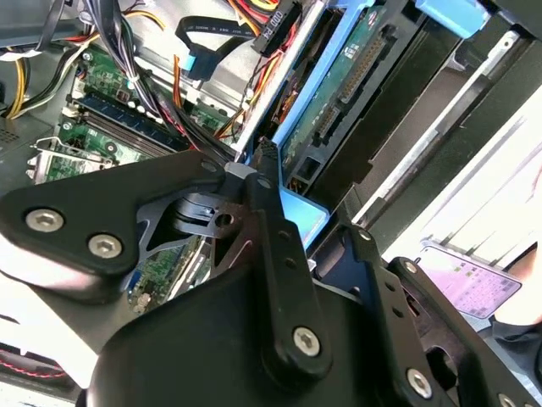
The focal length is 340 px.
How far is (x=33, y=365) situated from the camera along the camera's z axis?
27.7cm

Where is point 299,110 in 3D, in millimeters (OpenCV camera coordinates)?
(14, -42, 154)

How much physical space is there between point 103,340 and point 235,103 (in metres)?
0.288

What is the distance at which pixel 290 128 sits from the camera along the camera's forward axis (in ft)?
0.517

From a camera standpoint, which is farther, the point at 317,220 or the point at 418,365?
the point at 317,220

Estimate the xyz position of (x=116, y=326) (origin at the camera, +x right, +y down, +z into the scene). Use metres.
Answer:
(-0.030, 0.024, 0.064)

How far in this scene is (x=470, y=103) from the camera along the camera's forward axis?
0.516 ft

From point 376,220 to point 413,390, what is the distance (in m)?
0.132

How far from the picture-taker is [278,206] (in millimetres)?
104

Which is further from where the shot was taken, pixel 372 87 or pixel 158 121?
pixel 158 121

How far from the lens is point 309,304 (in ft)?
0.235

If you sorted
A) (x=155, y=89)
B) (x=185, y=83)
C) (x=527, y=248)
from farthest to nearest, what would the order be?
(x=527, y=248) > (x=185, y=83) > (x=155, y=89)

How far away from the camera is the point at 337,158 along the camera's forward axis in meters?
0.145

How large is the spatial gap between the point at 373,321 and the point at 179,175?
0.214ft

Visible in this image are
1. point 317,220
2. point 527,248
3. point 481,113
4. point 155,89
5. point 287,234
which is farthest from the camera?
point 527,248

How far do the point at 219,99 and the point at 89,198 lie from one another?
0.264 m

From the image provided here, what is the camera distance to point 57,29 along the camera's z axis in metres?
0.233

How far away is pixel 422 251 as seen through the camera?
1.315 feet

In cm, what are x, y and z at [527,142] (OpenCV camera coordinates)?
(26.7, -6.1, 34.5)

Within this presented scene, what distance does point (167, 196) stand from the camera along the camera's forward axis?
0.091m

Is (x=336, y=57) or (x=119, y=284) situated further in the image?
(x=336, y=57)

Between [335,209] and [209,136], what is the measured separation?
15.1 centimetres

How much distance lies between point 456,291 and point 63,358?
18.68 inches
